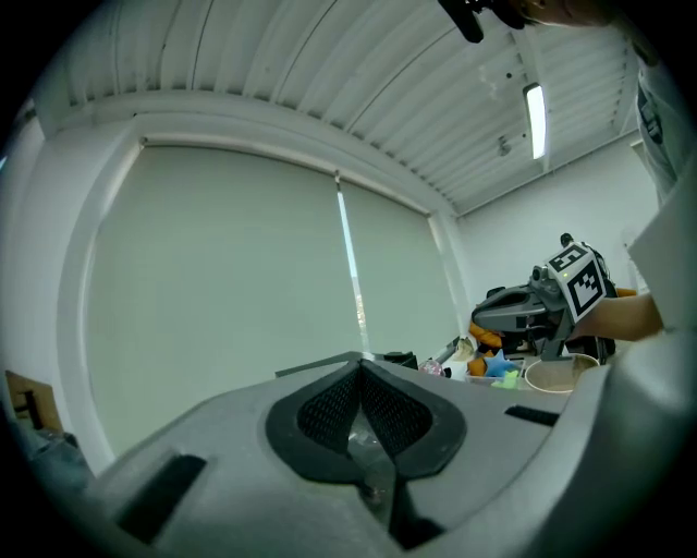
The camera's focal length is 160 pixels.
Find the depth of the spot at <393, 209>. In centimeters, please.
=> 193 centimeters
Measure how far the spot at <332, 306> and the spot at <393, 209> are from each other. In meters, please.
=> 1.49 meters
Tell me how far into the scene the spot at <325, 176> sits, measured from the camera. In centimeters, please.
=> 140 centimeters
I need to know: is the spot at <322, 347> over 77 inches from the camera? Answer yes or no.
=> no
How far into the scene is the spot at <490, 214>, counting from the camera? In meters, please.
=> 2.47 meters
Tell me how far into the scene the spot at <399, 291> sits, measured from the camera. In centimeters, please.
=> 155 centimeters
